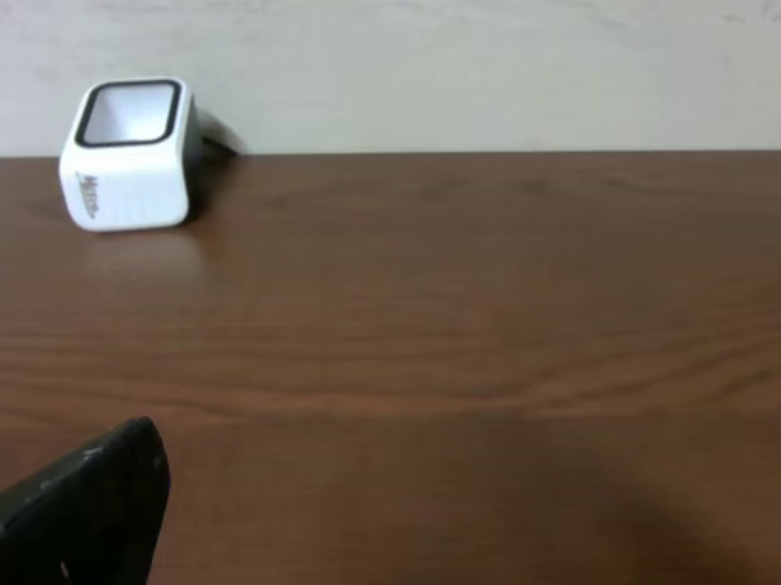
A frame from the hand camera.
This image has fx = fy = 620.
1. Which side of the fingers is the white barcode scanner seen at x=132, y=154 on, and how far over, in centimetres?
Left: 24.9 centimetres.
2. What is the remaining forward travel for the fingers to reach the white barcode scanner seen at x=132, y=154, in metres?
~0.364 metres.
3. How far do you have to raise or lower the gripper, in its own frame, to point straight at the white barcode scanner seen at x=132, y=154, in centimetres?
Down: 5.9 centimetres.
